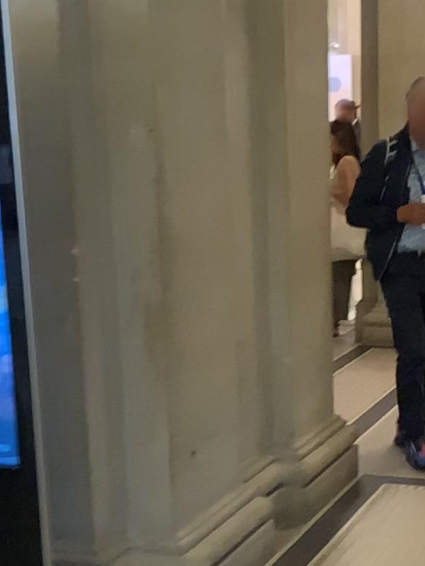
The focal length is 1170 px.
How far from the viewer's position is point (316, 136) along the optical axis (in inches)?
182

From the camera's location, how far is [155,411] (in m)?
3.47

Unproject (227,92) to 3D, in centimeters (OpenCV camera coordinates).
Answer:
(6, -68, 430)

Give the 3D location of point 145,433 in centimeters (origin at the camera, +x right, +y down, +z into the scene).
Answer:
(-20, 45, 345)

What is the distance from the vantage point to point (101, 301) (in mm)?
3403

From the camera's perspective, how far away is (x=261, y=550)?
4.01 metres

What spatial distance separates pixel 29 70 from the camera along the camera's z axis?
3304mm

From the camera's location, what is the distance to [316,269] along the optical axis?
481 centimetres

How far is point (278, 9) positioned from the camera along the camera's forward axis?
4399mm

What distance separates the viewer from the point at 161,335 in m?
3.47

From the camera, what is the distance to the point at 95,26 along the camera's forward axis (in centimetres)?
331
